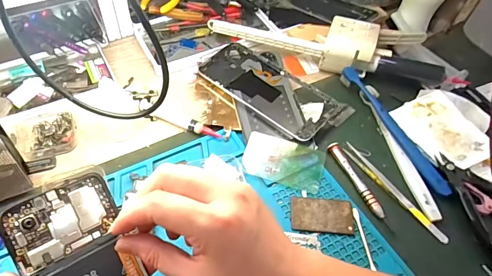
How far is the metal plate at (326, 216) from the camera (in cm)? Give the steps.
Opposite edges: (290, 214), (354, 218)
Actual size parallel to the image plane ≈ 6.4 cm
Size in the image = √((354 - 290)² + (218 - 214)²) = 64 px
Focal length ≈ 370 px
Distance = focal length × actual size / size in the image = 370 × 6.4 / 64 = 37.0 cm
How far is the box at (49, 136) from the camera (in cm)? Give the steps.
Opposite edges: (15, 141), (75, 131)
Actual size parallel to the image plane ≈ 7.1 cm
Size in the image = √((75 - 15)² + (141 - 131)²) = 61 px
Distance = focal length × actual size / size in the image = 370 × 7.1 / 61 = 43.1 cm
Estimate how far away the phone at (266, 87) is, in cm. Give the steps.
Opposite edges: (211, 56), (330, 128)
Actual size parallel to the image plane ≈ 17.4 cm
Size in the image = √((330 - 211)² + (128 - 56)²) = 139 px
Distance = focal length × actual size / size in the image = 370 × 17.4 / 139 = 46.3 cm
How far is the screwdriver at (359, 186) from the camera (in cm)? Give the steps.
Opposite edges: (330, 144), (384, 219)
Actual size parallel to the image plane ≈ 9.8 cm
Size in the image = √((384 - 330)² + (219 - 144)²) = 92 px
Distance = focal length × actual size / size in the image = 370 × 9.8 / 92 = 39.4 cm
